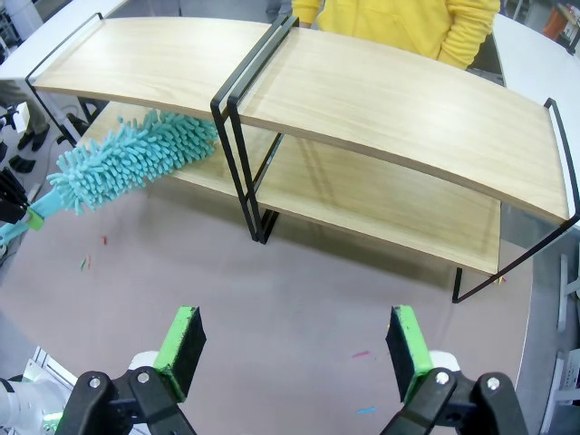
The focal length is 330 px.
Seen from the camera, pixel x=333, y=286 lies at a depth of 59.2 centimeters.
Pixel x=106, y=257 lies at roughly 62.9 centimeters from the camera.
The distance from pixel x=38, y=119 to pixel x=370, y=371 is 259.2 centimeters.
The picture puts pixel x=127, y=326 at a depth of 56.6 centimeters.
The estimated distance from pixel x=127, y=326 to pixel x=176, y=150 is 35.7 centimeters.
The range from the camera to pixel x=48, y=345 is 53.9 centimeters.
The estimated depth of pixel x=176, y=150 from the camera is 48.0 centimeters.
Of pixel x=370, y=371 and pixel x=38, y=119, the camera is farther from pixel x=38, y=119.
